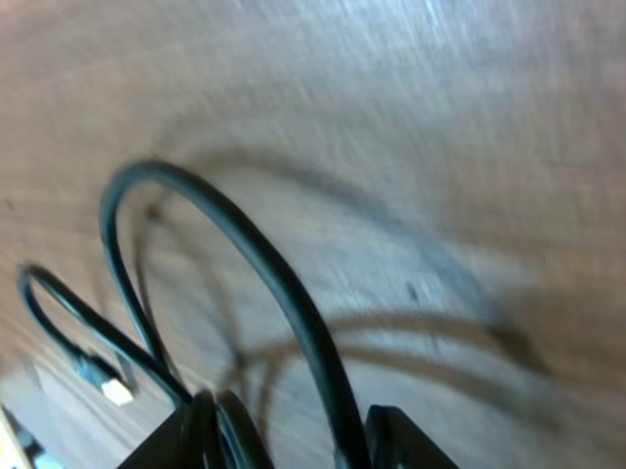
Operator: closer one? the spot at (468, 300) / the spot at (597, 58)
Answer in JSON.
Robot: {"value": "spot at (597, 58)"}
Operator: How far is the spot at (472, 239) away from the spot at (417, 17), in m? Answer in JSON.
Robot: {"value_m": 0.040}
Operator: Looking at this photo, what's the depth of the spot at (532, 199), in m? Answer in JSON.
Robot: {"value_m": 0.083}
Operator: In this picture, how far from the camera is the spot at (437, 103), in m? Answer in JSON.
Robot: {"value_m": 0.087}
